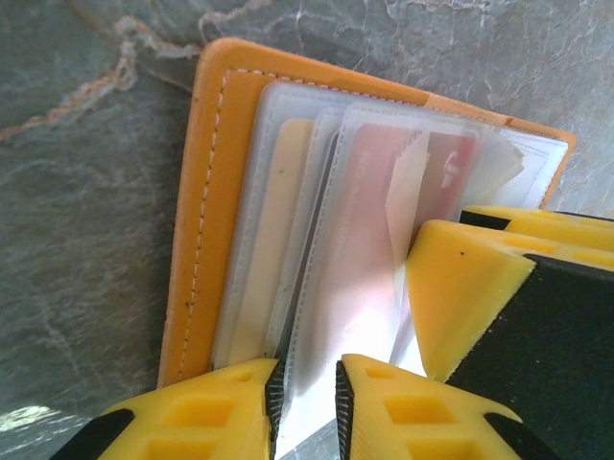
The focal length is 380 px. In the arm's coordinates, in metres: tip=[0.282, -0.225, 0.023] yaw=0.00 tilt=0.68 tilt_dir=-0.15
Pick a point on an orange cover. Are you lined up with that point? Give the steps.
Orange cover: pixel (237, 67)
Going straight down, the gripper lands at: (298, 361)
Error right in the picture ≈ -0.007 m
Error up in the picture ≈ 0.070 m
Picture right, in the arm's axes = (cos(yaw), sin(yaw)) = (cos(0.00), sin(0.00)) = (1.000, 0.000)
Picture up, in the arm's axes = (-sin(yaw), cos(yaw)) = (0.000, 1.000)
Move = error right × picture right + error up × picture up = -0.007 × (1.000, 0.000) + 0.070 × (0.000, 1.000) = (-0.007, 0.070) m
Goal = tip + move = (0.282, -0.225) + (-0.007, 0.070) = (0.275, -0.155) m
Distance to move = √((-0.007)² + 0.070²) = 0.070 m
Lined up (within 0.02 m)? 0.070 ≥ 0.02, so no
